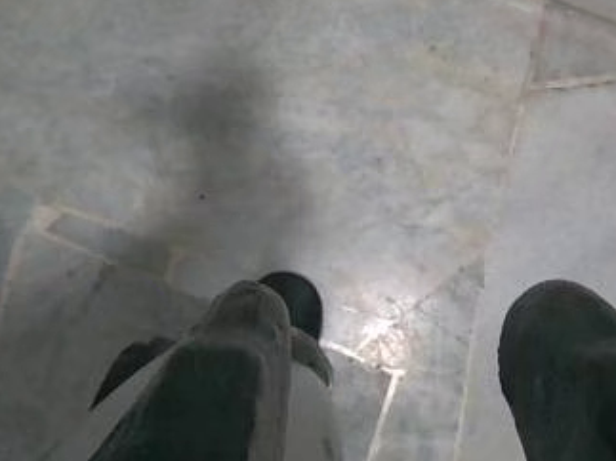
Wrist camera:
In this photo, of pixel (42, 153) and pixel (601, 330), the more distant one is pixel (42, 153).
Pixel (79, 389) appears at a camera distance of 24.9 inches.
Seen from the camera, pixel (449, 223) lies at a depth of 24.9 inches.
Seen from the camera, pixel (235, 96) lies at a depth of 25.0 inches.
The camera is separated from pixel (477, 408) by 24.8 inches.
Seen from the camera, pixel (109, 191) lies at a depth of 25.0 inches.
